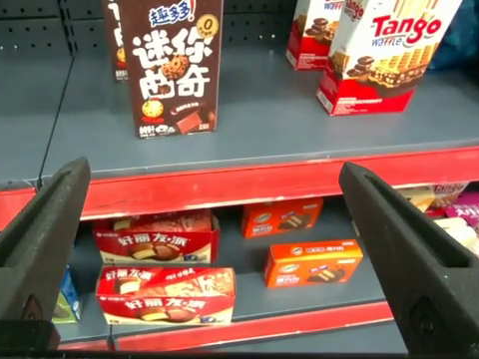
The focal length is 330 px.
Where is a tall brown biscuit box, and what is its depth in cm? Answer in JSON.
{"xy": [172, 28], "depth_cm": 28.7}
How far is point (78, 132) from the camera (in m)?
0.371
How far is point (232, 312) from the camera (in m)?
0.650
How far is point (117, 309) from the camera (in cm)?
57.6
